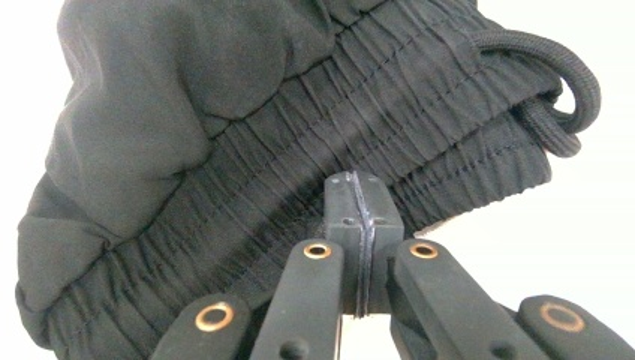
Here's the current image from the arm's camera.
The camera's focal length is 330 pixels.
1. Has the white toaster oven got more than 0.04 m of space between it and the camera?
No white toaster oven visible
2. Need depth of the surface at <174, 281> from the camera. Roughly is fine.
Around 0.10 m
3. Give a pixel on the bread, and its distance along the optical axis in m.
Not found
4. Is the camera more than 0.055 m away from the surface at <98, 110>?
Yes
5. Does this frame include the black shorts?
Yes
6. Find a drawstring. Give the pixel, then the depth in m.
<586, 83>, 0.09 m
